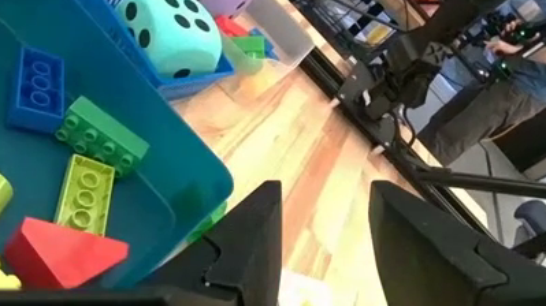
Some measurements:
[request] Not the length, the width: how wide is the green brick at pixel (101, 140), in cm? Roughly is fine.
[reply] approximately 3 centimetres
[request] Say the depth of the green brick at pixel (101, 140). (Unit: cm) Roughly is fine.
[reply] approximately 33 centimetres
